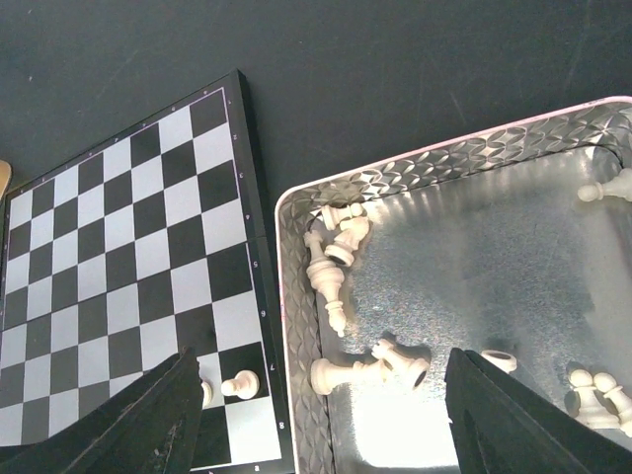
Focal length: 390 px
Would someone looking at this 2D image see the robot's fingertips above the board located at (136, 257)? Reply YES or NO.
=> NO.
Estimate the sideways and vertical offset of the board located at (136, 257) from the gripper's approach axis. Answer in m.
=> You'd move 0.137m left and 0.066m down.
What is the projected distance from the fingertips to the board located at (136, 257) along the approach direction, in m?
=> About 0.178m along the axis.
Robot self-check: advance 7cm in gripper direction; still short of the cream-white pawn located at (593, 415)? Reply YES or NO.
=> NO
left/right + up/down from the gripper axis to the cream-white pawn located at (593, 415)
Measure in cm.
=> Shift 11.6cm right and 6.7cm down.
